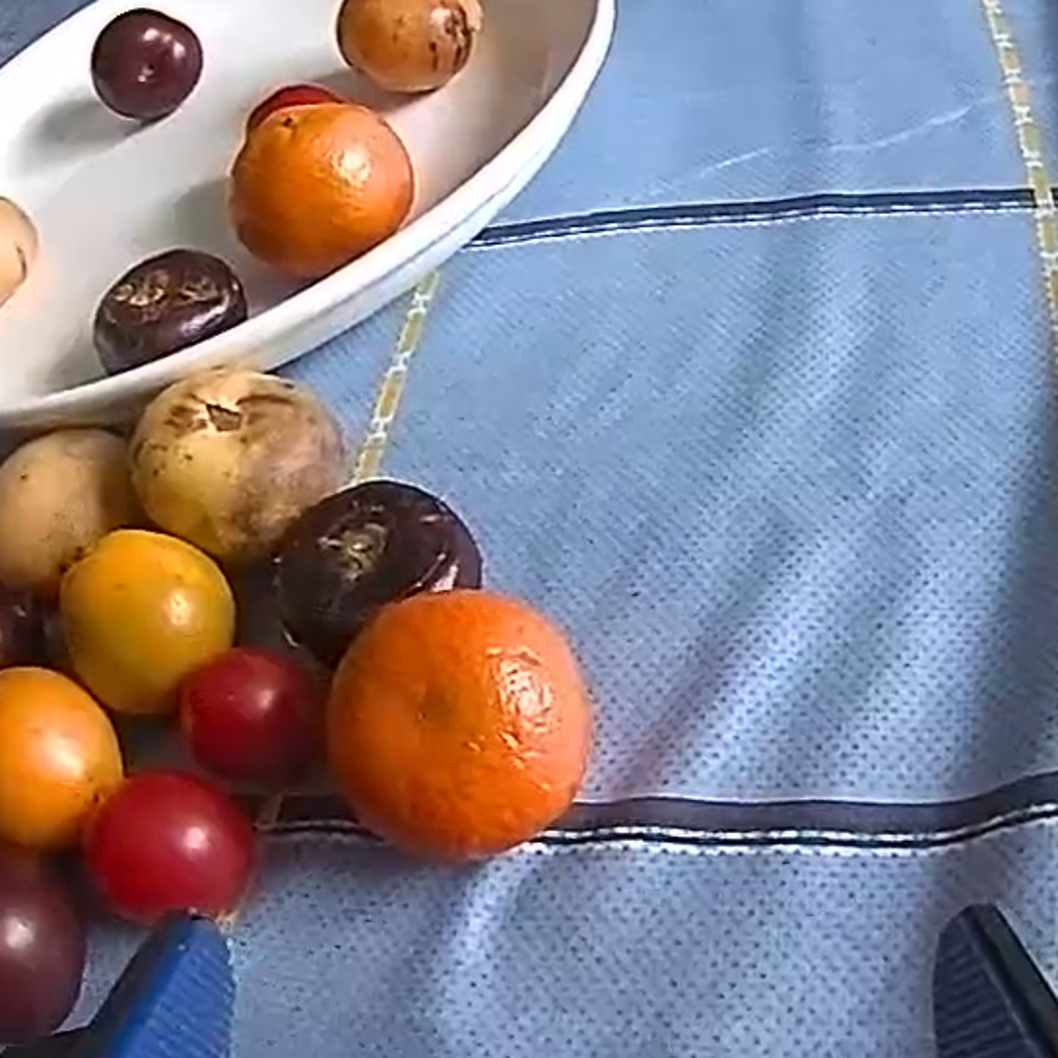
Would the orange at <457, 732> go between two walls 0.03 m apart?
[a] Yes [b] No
b
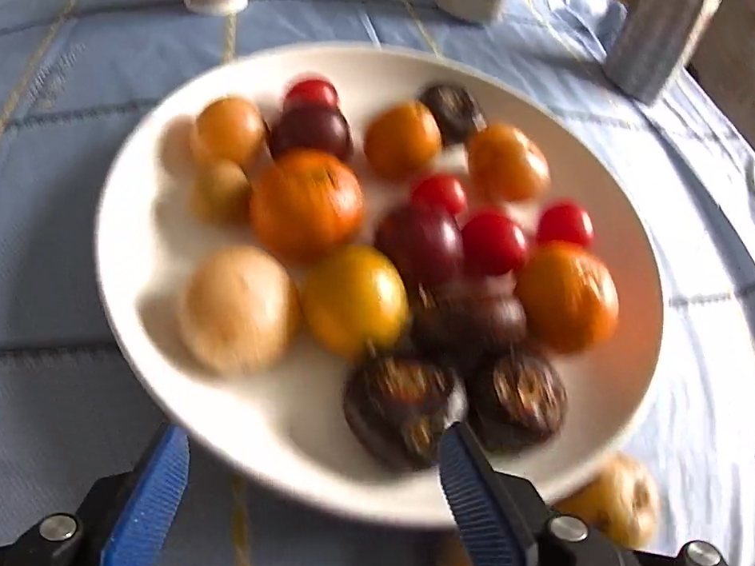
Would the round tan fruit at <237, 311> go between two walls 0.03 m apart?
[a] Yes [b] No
b
